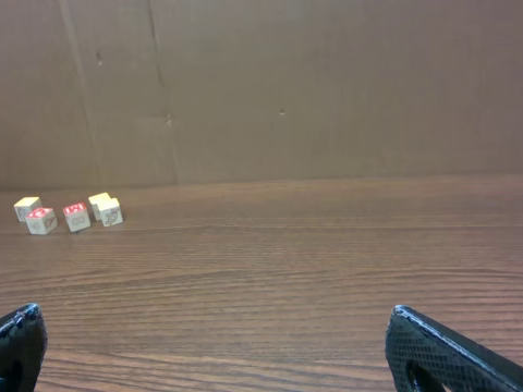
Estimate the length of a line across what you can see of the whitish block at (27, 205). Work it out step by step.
Physical size ≈ 4.1 cm
Endpoints: (17, 215), (37, 197)
Size in pixels = √((37 − 17)² + (215 − 197)²) = 27 px
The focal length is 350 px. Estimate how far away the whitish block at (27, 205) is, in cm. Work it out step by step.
Distance from the camera = focal length × physical size / size in pixels = 350 × 4.1 / 27 = 53.1 cm
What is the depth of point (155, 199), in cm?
60.3
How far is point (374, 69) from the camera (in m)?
0.52
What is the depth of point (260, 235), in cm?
46.8
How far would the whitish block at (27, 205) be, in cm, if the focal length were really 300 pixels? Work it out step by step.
Distance from the camera = focal length × physical size / size in pixels = 300 × 4.1 / 27 = 45.6 cm
